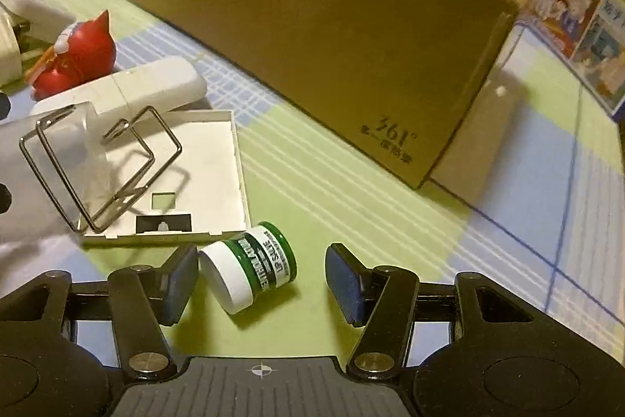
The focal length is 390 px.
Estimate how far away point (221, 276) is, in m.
0.142
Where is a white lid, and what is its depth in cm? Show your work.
Position in the image: (228, 278)
Edge pixels: (208, 245), (241, 310)
Apparent span = √((241 − 208)² + (310 − 245)²) = 73 px
Real span ≈ 2.9 cm
Distance from the camera = focal length × real span / apparent span = 390 × 2.9 / 73 = 15.5 cm
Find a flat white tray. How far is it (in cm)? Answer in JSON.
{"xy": [206, 174], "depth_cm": 21.1}
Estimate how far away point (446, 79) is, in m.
0.167
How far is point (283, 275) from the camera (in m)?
0.154
